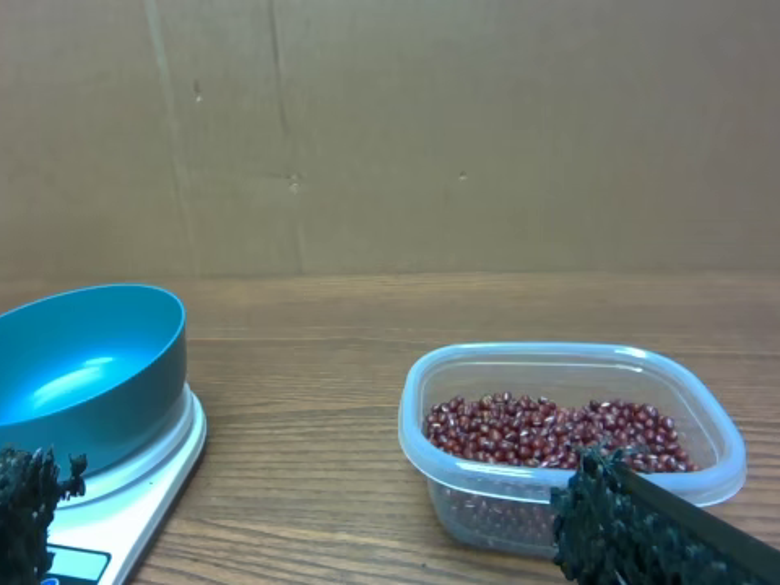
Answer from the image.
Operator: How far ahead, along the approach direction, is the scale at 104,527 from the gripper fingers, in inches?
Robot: ~5.7 in
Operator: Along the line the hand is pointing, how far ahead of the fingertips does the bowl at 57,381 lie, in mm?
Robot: ~267 mm
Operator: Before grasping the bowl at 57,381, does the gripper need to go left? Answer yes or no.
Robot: Yes
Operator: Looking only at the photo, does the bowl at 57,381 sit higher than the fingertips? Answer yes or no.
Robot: Yes
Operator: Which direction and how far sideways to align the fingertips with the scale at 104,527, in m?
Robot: 0.123 m to the left
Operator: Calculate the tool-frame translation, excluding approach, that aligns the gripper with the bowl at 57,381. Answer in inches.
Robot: 7.9 in to the left; 6.4 in down
